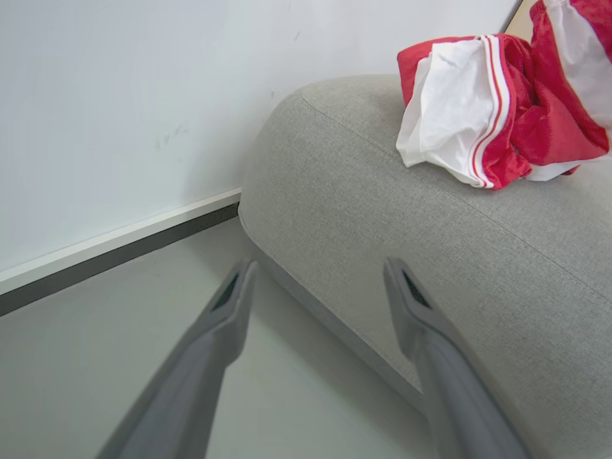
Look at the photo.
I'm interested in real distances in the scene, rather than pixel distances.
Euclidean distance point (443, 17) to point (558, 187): 722 mm
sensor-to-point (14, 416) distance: 316 mm
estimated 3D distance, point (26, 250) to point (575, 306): 601 mm
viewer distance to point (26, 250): 379 mm
